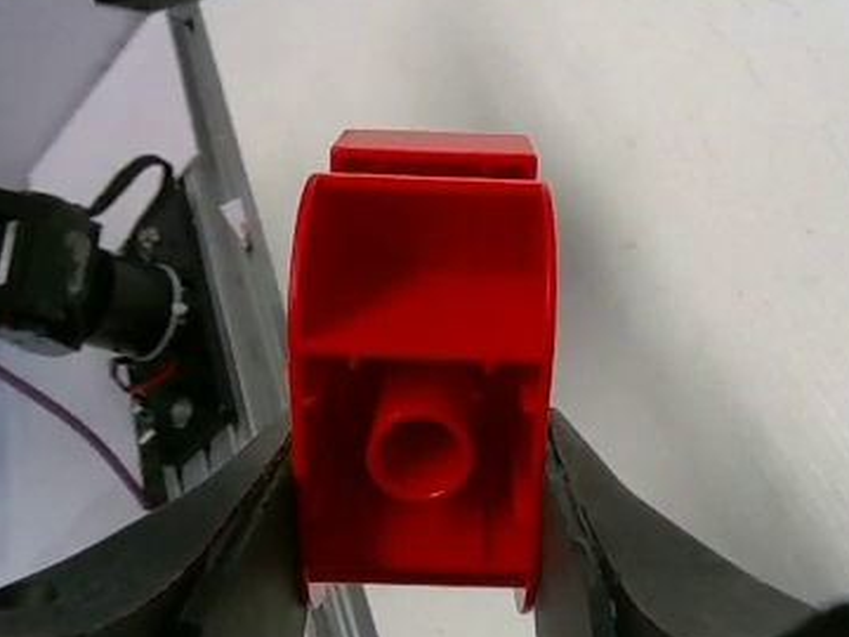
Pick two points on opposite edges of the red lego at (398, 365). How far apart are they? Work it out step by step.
True size ~ 3.2 cm
Opposite edges: (292, 361), (551, 372)
Size in pixels = sqrt((551 - 292)**2 + (372 - 361)**2) = 259 px
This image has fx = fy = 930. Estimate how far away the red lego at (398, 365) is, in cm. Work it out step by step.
Depth = focal length * true size / size in pixels = 930 * 3.2 / 259 = 11.5 cm
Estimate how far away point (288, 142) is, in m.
0.597
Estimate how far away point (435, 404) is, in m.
0.117
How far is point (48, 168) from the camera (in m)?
0.839
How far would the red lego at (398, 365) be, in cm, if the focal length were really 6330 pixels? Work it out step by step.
Depth = focal length * true size / size in pixels = 6330 * 3.2 / 259 = 78.2 cm
